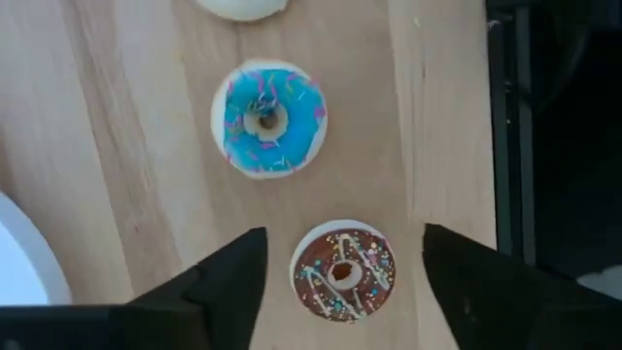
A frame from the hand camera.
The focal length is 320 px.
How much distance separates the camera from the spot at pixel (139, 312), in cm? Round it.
roughly 4 centimetres

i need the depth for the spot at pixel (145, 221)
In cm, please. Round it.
roughly 15 centimetres

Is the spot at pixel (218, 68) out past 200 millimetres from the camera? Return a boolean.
false

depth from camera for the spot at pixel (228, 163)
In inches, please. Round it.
roughly 6 inches

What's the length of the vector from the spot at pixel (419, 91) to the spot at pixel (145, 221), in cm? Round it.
roughly 14 centimetres

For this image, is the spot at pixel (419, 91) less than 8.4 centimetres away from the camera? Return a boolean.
false

